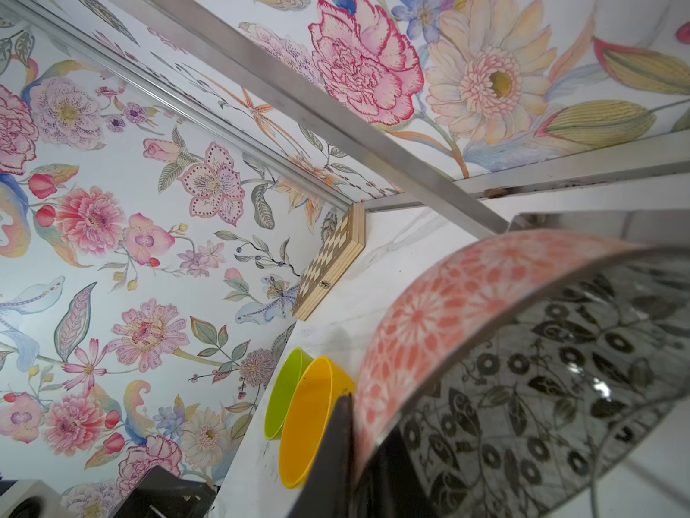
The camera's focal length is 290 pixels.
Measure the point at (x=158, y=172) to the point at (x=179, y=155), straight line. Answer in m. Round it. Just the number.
0.06
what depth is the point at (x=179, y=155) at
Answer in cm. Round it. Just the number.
66
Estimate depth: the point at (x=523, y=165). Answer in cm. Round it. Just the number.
28
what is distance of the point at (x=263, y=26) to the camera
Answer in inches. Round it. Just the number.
12
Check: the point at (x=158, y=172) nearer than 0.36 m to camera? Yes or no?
No.
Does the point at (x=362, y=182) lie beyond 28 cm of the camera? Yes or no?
Yes.
